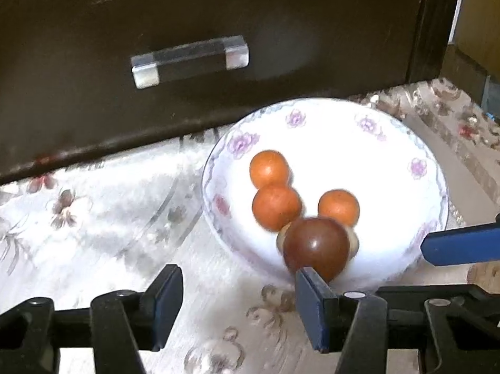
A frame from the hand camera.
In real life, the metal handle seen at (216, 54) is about 9 cm long.
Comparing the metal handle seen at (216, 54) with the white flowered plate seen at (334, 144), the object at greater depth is the white flowered plate.
